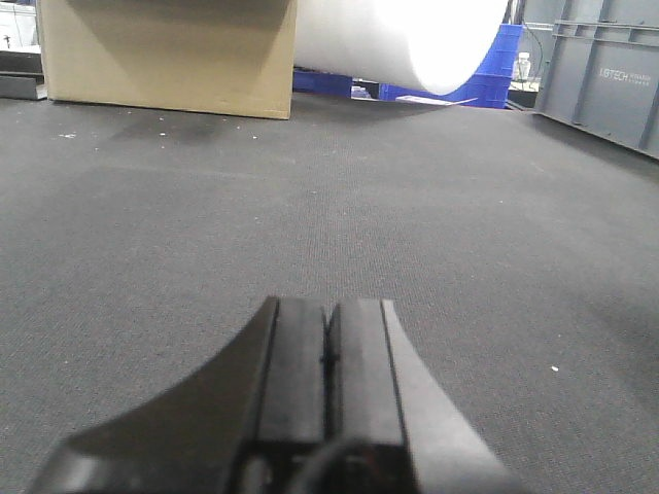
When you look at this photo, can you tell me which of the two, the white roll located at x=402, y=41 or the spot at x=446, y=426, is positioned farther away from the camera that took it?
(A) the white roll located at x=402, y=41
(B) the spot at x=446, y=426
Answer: (A)
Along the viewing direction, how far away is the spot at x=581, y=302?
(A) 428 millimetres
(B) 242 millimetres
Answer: (A)
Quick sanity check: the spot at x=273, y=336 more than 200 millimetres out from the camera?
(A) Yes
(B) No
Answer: (B)
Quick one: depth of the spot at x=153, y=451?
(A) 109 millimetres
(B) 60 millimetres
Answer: (B)
